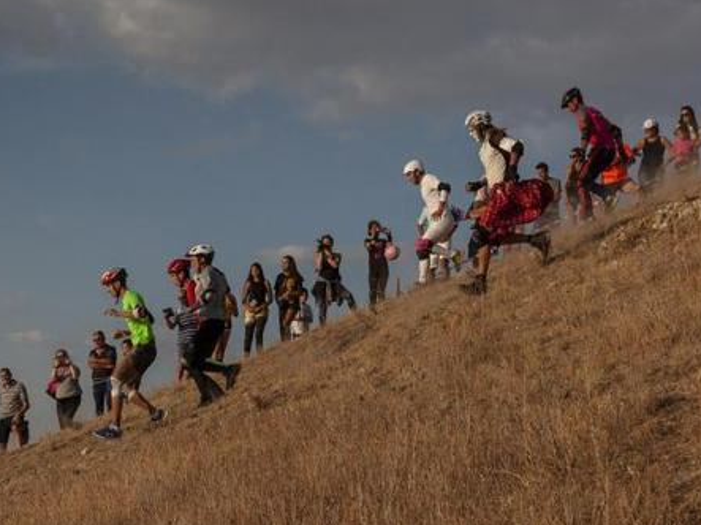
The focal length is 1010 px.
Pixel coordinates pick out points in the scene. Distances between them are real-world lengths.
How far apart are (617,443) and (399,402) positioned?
133 inches

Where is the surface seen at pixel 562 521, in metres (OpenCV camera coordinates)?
(1.01, 1.24, 5.05)

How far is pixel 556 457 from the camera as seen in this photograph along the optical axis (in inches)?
238

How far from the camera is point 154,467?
9796 mm

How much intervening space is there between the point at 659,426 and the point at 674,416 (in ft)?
0.60

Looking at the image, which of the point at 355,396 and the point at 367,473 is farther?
the point at 355,396

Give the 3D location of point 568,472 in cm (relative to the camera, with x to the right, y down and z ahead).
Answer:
(118, 115, 577)

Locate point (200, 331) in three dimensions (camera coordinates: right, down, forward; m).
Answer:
(-2.02, 0.93, 13.50)

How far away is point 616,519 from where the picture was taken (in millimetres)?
4843

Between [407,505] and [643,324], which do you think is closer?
[407,505]

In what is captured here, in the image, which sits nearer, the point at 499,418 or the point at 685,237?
the point at 499,418

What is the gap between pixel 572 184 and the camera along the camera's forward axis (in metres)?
17.0

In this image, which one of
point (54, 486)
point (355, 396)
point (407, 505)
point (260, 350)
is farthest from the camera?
point (260, 350)

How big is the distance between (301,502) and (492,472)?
49.9 inches

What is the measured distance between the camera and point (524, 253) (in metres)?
17.4

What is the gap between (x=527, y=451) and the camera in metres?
6.16

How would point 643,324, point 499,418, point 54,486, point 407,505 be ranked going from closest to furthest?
point 407,505
point 499,418
point 643,324
point 54,486

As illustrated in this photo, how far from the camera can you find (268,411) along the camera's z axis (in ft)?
38.0

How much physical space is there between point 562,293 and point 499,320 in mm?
841

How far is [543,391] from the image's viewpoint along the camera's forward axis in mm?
7966

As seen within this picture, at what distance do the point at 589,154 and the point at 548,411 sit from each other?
938 cm

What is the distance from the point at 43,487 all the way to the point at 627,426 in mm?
8856

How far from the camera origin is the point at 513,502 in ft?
18.2
